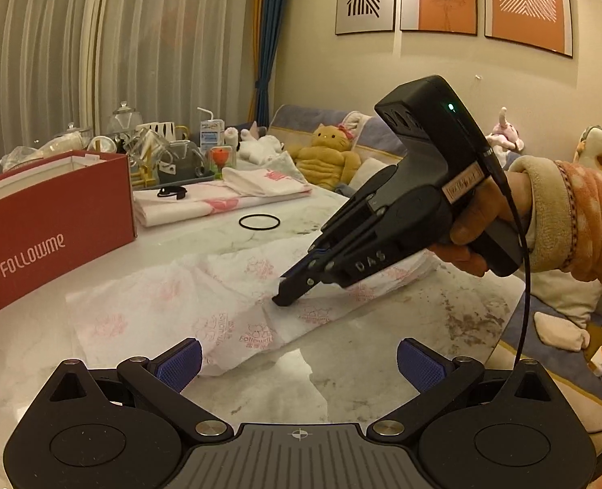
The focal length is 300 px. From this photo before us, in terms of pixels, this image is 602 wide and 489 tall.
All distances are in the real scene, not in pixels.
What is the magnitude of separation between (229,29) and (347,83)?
3.404ft

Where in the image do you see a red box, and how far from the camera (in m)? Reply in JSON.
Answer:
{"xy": [53, 226], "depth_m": 0.235}

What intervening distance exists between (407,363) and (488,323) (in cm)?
17.8

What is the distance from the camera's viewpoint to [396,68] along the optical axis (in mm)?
1571

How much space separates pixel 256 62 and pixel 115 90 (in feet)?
3.66

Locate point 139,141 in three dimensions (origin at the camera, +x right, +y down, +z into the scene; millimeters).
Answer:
(-294, -195, 480)

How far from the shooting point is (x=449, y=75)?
1359 millimetres

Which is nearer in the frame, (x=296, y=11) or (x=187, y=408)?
(x=187, y=408)

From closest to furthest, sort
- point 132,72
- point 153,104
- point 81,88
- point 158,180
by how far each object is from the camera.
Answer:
point 158,180 < point 81,88 < point 132,72 < point 153,104

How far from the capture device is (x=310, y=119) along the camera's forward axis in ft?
6.27

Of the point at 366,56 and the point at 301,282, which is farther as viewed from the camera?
the point at 366,56

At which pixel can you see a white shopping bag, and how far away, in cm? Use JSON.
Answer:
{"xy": [203, 304], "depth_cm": 21.7}

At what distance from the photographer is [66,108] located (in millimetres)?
1457

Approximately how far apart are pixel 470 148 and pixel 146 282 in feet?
0.84

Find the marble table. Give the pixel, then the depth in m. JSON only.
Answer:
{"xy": [360, 356], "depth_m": 0.203}

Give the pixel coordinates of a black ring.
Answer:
(260, 222)

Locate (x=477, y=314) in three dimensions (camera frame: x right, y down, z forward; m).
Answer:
(0.171, 0.065, 0.253)

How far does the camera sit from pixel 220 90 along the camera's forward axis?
2097mm

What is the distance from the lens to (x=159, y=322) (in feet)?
0.65

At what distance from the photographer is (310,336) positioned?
0.721 feet

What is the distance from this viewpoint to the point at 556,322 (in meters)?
0.70
